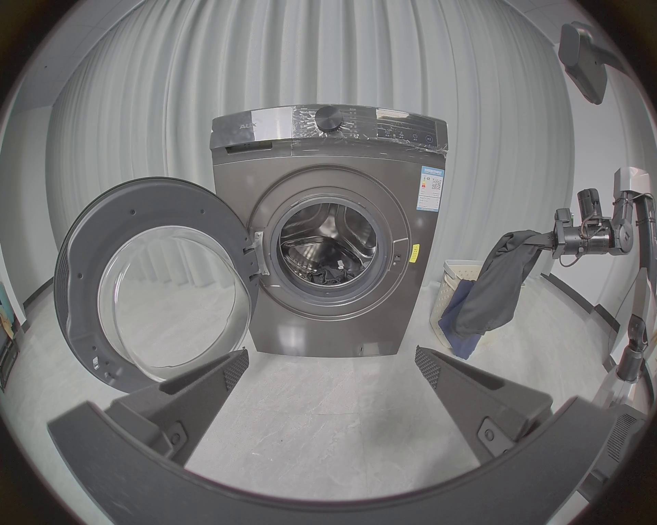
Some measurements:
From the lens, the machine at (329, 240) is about 770mm away.
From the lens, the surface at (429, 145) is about 333mm away.
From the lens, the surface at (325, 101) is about 700mm away.
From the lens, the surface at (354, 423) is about 446mm away.
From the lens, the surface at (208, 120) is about 683mm away.
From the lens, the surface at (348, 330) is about 594mm away.
